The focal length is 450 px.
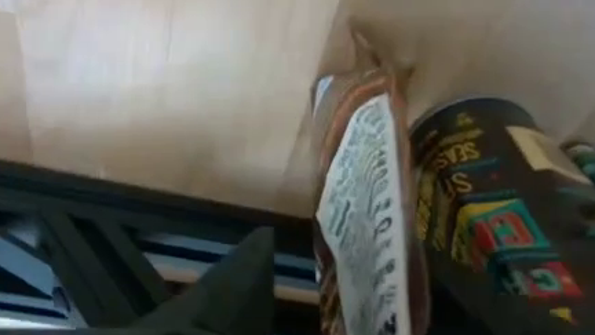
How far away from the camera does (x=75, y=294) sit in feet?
0.433

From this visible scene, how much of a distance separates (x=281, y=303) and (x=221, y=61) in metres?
0.110

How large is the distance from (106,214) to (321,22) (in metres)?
0.098

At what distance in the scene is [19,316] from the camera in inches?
7.33

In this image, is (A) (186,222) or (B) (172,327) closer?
(B) (172,327)

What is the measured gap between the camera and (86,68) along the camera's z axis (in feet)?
0.464

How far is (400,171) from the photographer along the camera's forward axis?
79 mm

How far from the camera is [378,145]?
88 mm

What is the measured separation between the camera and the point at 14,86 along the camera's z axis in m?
0.144

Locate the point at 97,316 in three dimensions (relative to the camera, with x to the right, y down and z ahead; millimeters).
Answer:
(-59, 44, 128)

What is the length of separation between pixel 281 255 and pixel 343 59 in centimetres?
7.4

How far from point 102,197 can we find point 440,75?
12.5cm

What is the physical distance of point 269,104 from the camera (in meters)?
0.152

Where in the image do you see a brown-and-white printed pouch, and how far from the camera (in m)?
(371, 237), 0.083 m

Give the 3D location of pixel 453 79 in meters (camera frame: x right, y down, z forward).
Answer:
(0.051, -0.029, 0.150)

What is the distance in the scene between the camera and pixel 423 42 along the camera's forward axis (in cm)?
14.1

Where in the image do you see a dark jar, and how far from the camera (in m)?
(508,237), 0.105 m

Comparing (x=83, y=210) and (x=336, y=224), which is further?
(x=83, y=210)
